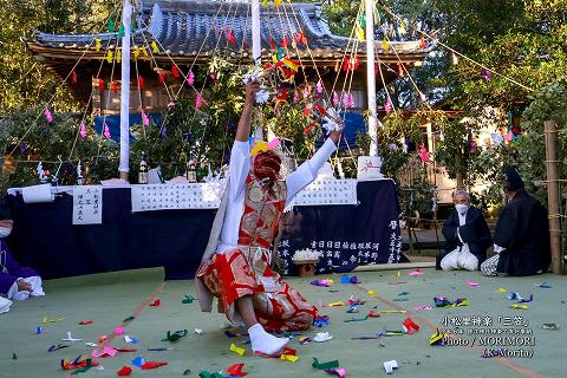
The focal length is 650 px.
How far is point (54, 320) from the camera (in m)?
4.986
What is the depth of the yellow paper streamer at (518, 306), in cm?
466.0
